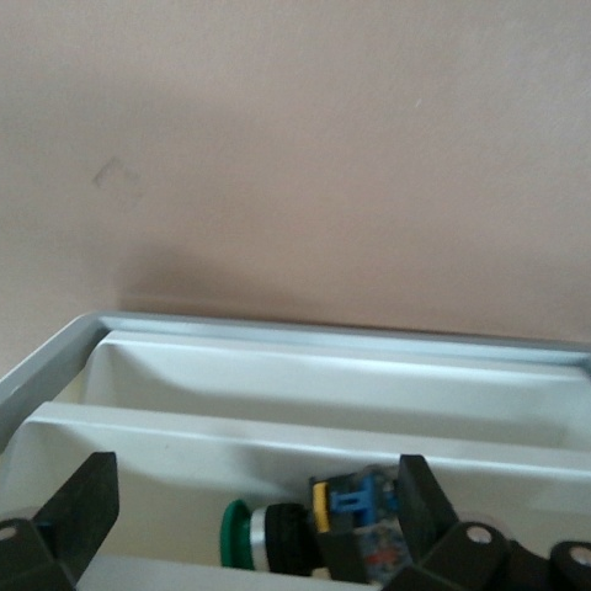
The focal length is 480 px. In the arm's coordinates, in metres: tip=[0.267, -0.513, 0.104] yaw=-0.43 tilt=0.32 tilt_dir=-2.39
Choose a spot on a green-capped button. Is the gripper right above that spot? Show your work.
Green-capped button: at (245, 536)
Where the gripper would land: (267, 443)
Gap right in the picture ≈ -0.008 m
Gap up in the picture ≈ -0.033 m
Picture right, in the arm's axes = (cos(yaw), sin(yaw)) = (cos(-0.43), sin(-0.43)) = (0.909, -0.417)
Picture up, in the arm's axes = (-sin(yaw), cos(yaw)) = (0.417, 0.909)
Move = gap right * picture right + gap up * picture up = -0.008 * (0.909, -0.417) + (-0.033) * (0.417, 0.909) = (-0.021, -0.027) m
Target = tip + move = (0.267, -0.513) + (-0.021, -0.027) = (0.246, -0.540) m
Length of the move = sqrt((-0.021)^2 + (-0.027)^2) = 0.034 m
Lined up (within 0.02 m)? 0.034 >= 0.02, so no
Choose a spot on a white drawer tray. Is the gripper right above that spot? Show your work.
White drawer tray: at (297, 388)
Where the gripper would land: (267, 443)
Gap right in the picture ≈ 0.004 m
Gap up in the picture ≈ -0.018 m (as if seen from straight overhead; perspective puts the point's pixel above the landing spot)
Picture right, in the arm's axes = (cos(yaw), sin(yaw)) = (cos(-0.43), sin(-0.43)) = (0.909, -0.417)
Picture up, in the arm's axes = (-sin(yaw), cos(yaw)) = (0.417, 0.909)
Move = gap right * picture right + gap up * picture up = 0.004 * (0.909, -0.417) + (-0.018) * (0.417, 0.909) = (-0.004, -0.018) m
Target = tip + move = (0.267, -0.513) + (-0.004, -0.018) = (0.263, -0.531) m
Length of the move = sqrt((-0.004)^2 + (-0.018)^2) = 0.018 m
Lined up (within 0.02 m)? 0.018 < 0.02, so yes
